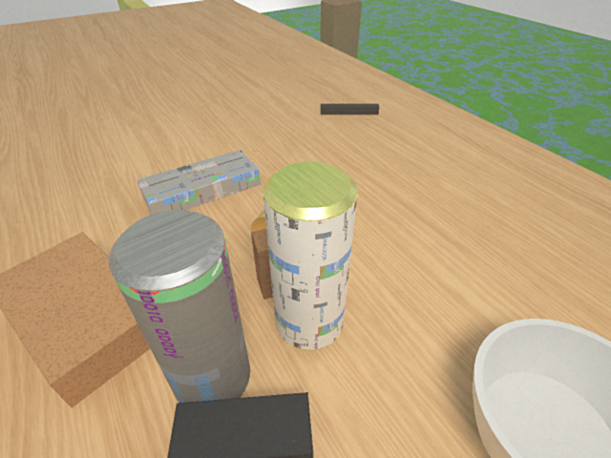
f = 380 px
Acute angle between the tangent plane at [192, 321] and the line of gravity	0°
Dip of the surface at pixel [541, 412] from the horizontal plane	0°
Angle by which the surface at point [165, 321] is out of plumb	0°
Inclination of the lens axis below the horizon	42°
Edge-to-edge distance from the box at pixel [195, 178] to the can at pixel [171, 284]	16.5 centimeters
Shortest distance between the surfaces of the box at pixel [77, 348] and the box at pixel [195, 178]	6.5 centimeters
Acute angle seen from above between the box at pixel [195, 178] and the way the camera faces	59°
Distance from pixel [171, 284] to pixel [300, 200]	7.7 centimeters
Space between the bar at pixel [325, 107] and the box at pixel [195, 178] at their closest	17.0 centimeters
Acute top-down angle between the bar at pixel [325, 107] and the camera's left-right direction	0°
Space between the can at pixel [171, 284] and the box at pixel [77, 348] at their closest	2.6 centimeters
